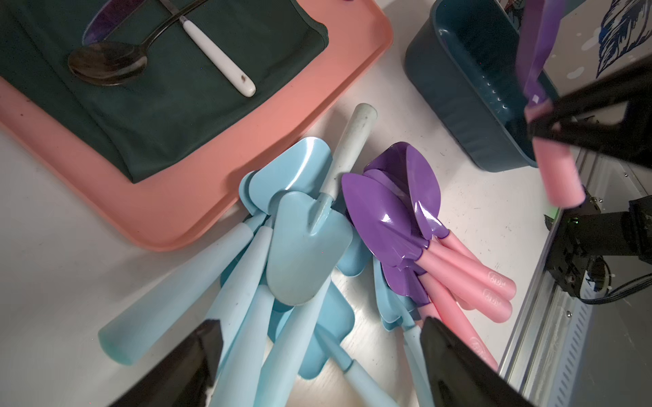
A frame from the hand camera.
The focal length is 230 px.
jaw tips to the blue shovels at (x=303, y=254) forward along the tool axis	3.7 in
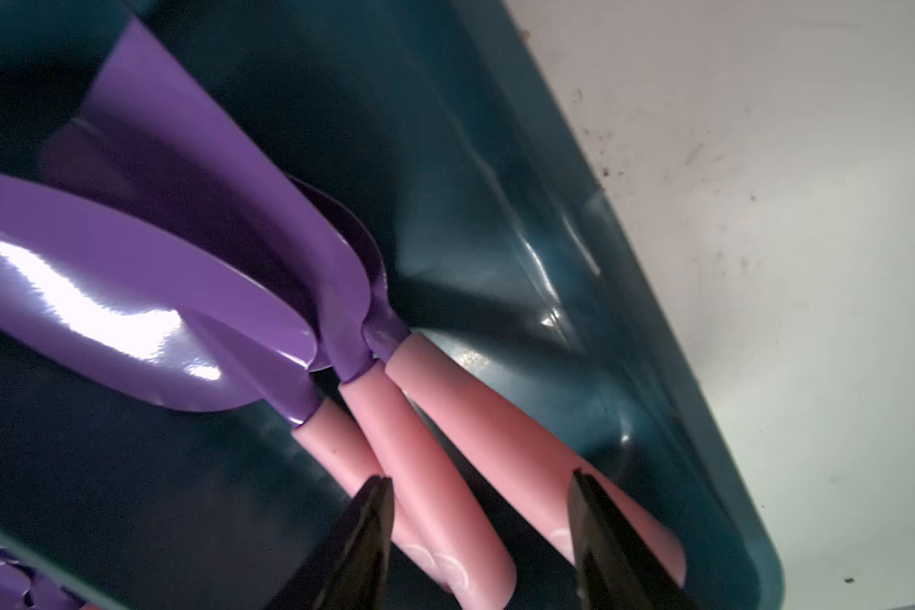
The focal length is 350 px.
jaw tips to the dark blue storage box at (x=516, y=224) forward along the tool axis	2.1 in
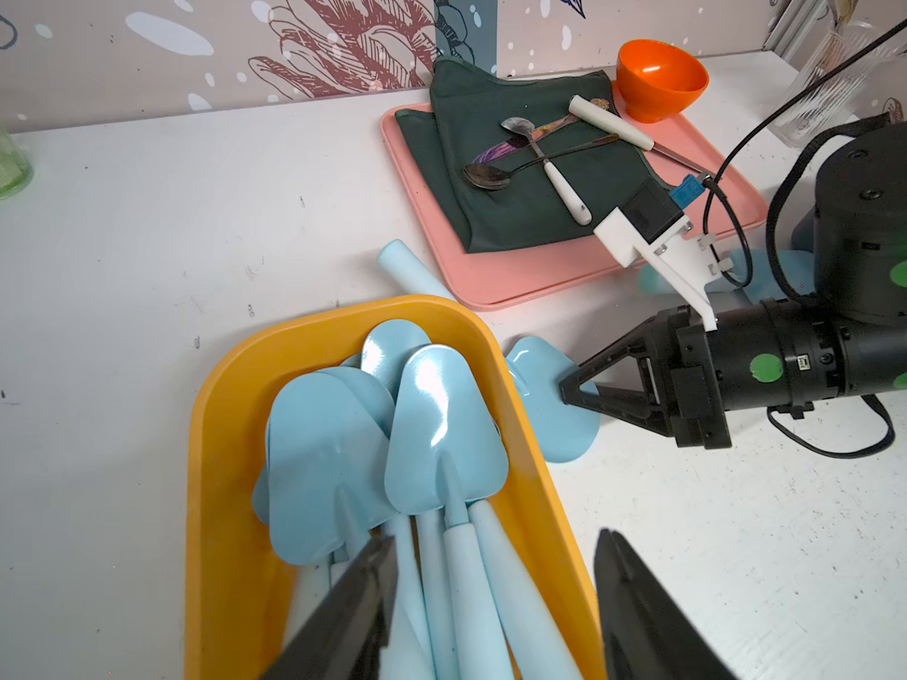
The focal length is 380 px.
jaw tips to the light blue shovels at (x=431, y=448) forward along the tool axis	4.2 in
